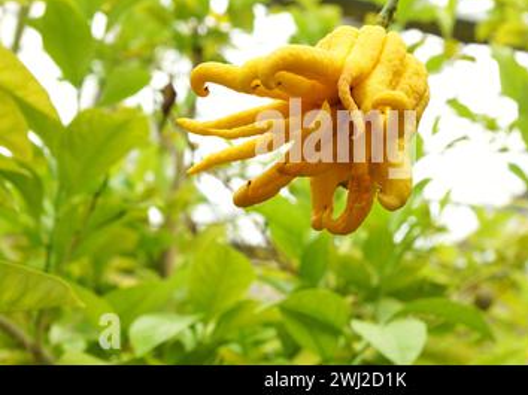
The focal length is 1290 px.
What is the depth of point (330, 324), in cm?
113.6
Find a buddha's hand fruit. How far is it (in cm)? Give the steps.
Pixel: (318, 115)
Edges: (187, 130), (422, 112)
Apparent size = sqrt((422 - 187)^2 + (130 - 112)^2) = 236 px
Physical size ≈ 13.9 cm
Depth = focal length * physical size / apparent size = 1290 * 13.9 / 236 = 76.0 cm
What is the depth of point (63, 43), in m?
1.19
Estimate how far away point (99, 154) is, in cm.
117.4
